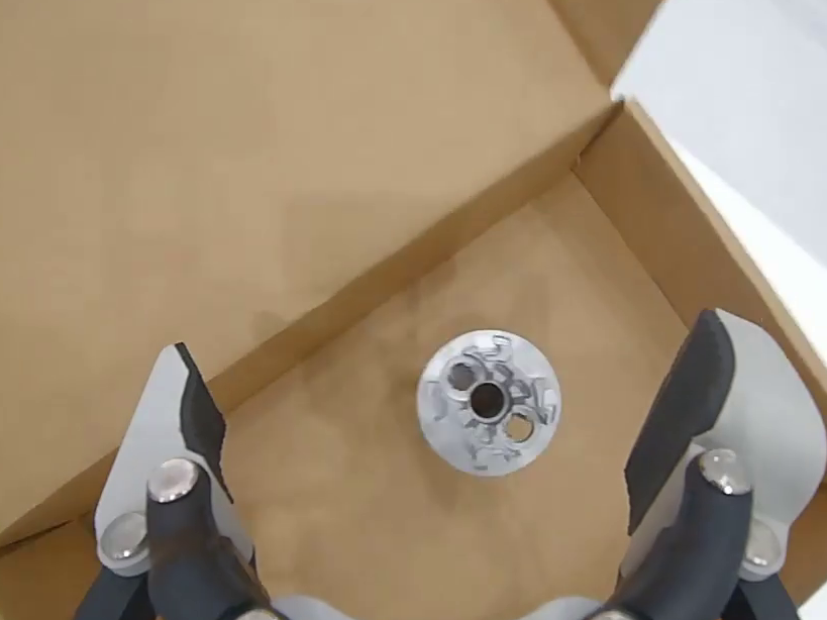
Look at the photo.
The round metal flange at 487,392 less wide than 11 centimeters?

yes

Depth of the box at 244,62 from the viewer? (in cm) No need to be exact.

approximately 17 centimeters

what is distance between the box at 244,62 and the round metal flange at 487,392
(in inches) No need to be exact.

approximately 6 inches

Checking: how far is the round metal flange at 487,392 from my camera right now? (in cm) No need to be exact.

approximately 20 centimeters

